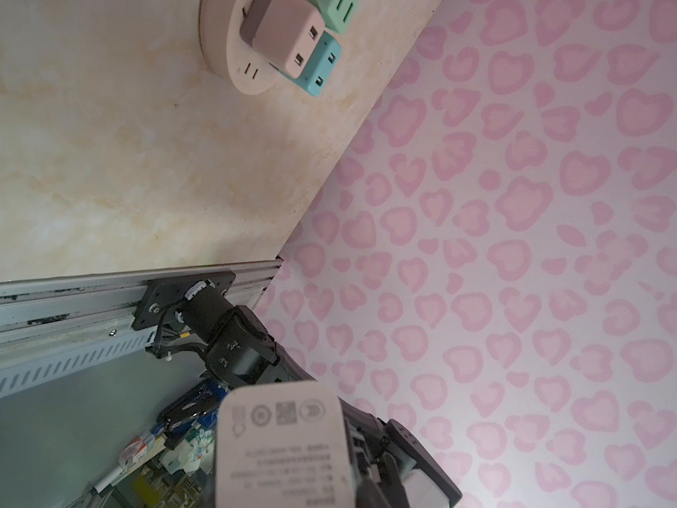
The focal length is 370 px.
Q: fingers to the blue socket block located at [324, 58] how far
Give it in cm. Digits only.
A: 29.9
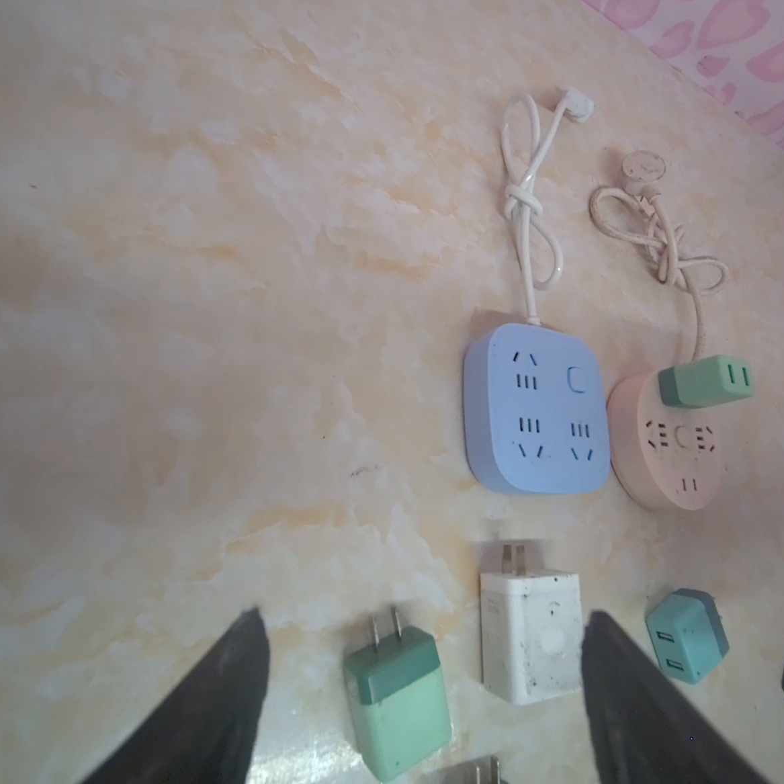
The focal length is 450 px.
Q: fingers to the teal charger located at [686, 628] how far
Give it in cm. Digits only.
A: 29.7
